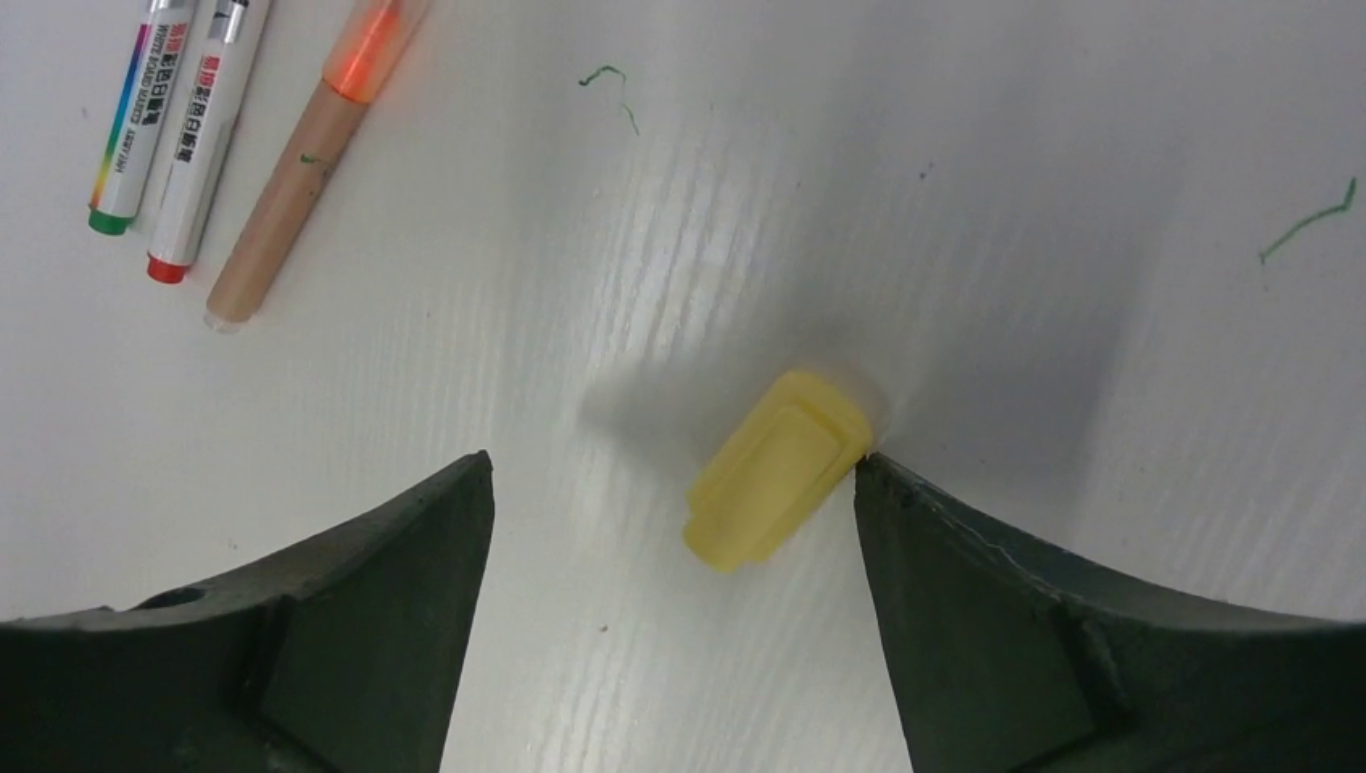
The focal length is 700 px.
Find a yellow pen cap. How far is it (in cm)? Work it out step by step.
Position in the image: (778, 467)
Endpoints: (697, 556), (845, 390)
Span in the image = sqrt((845 - 697)^2 + (556 - 390)^2) = 222 px
True span ≈ 4.9 cm
Depth = focal length * true span / span in the image = 700 * 4.9 / 222 = 15.5 cm
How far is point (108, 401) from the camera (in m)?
0.23
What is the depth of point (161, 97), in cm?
18.9
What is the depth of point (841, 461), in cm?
14.6
